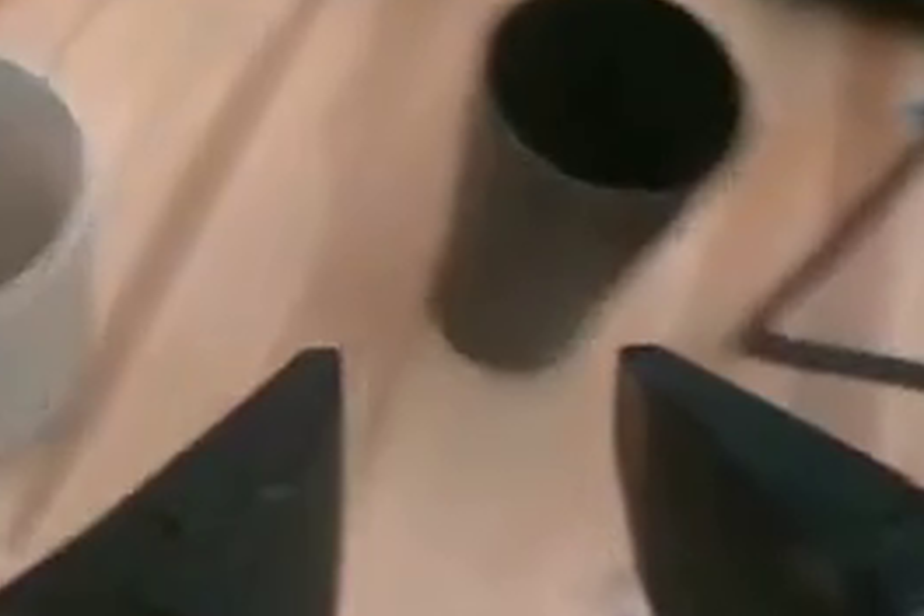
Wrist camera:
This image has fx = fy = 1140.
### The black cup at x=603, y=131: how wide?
The real-world width of the black cup at x=603, y=131 is close to 0.059 metres.

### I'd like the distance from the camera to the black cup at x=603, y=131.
The camera's distance to the black cup at x=603, y=131 comes out to 0.343 metres.

